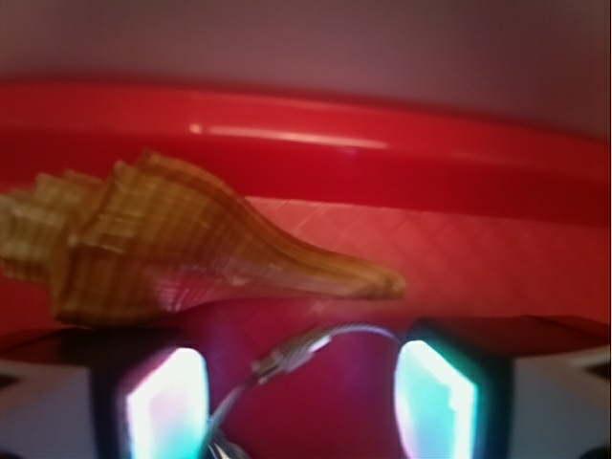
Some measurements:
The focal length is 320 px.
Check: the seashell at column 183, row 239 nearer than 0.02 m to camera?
No.
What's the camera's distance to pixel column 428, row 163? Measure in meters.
Approximately 0.072 m.
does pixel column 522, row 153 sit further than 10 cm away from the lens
No.
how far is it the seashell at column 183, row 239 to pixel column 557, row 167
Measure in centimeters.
Approximately 8.9 cm.
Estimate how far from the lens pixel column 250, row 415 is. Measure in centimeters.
Approximately 7.4 cm.
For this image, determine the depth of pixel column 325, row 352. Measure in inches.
Approximately 3.0 in.
